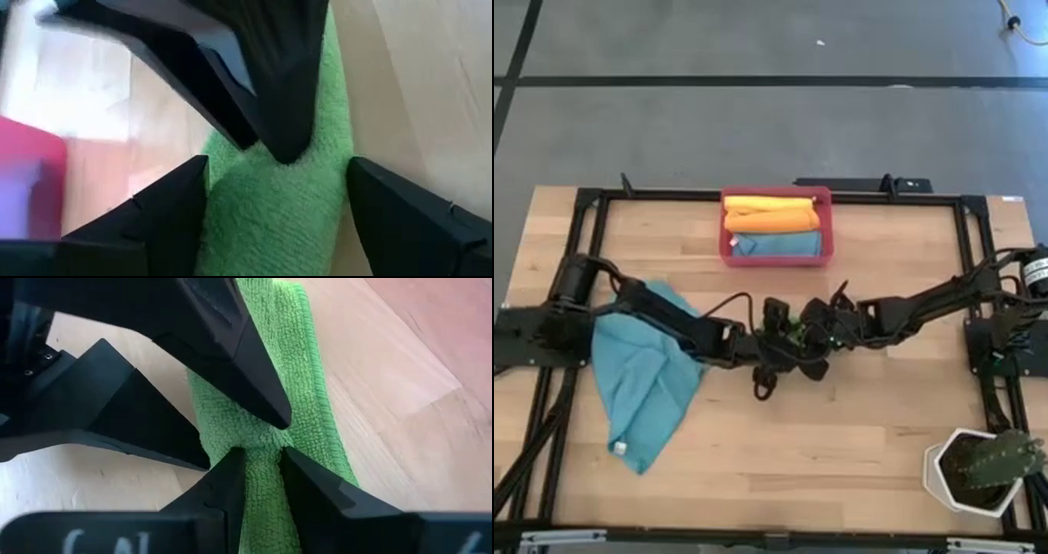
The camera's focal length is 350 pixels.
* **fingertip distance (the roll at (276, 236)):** 0.02 meters.
